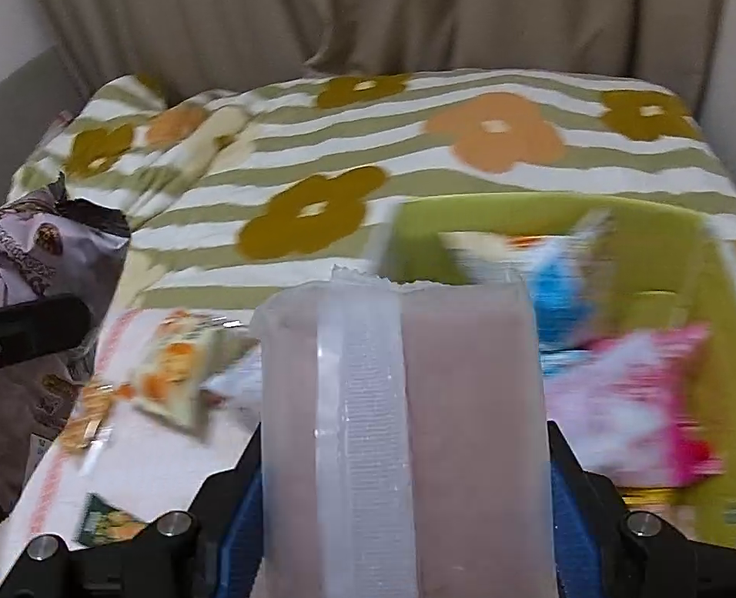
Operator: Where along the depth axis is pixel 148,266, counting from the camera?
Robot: 86.8 centimeters
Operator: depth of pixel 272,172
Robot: 101.4 centimeters
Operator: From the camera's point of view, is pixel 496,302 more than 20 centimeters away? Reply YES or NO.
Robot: NO
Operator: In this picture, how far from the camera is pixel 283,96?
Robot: 126.9 centimeters
